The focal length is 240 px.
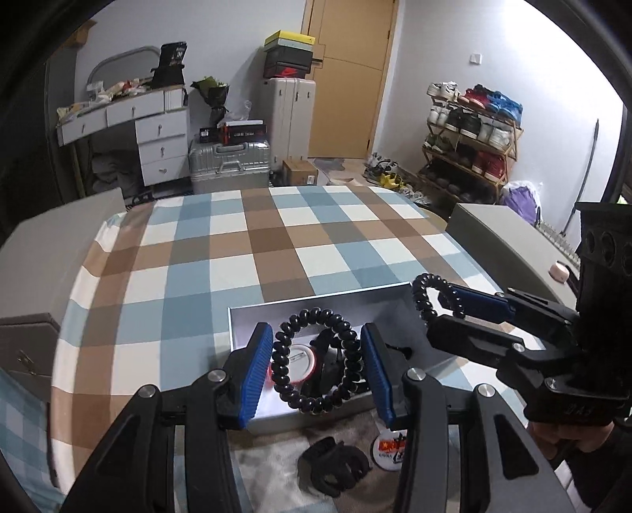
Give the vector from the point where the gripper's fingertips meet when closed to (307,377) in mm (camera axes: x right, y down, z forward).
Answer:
(-8, 61, 69)

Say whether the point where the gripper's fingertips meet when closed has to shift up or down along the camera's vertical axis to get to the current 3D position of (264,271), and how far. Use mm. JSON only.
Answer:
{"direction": "up", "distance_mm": 33}

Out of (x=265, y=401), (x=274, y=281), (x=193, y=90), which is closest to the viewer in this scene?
(x=265, y=401)

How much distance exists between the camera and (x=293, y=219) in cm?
42.4

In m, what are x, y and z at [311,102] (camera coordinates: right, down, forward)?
(-0.032, -1.090, 1.316)

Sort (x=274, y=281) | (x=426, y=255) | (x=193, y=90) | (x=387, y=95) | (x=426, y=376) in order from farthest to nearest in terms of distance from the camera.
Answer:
1. (x=387, y=95)
2. (x=193, y=90)
3. (x=426, y=255)
4. (x=274, y=281)
5. (x=426, y=376)

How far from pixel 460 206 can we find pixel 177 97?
1.572 m

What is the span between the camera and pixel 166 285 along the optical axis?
0.902 feet

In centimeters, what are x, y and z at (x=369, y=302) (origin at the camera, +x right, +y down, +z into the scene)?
(5.4, 3.3, 24.1)

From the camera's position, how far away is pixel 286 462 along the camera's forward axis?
153mm

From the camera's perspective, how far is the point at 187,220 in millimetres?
389

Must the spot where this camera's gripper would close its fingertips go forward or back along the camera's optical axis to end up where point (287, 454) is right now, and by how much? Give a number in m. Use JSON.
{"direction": "forward", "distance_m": 0.028}

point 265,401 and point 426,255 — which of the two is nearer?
point 265,401

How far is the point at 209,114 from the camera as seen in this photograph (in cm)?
142.7

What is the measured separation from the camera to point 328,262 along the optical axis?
0.350m

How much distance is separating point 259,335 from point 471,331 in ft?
0.330

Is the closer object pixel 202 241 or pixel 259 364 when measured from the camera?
pixel 259 364

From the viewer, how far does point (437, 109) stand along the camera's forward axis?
122.1 centimetres

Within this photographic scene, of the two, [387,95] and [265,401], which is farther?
[387,95]

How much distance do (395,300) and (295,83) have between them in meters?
1.524

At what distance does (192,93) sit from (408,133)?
1843 mm

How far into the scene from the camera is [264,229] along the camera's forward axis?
0.394m

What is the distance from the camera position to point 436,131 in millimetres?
1430

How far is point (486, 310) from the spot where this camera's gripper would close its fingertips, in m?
0.116

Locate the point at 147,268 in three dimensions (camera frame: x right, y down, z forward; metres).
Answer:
(-0.245, -0.001, 0.291)

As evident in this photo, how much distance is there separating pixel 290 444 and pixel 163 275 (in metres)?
0.263

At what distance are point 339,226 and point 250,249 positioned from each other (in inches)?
6.51
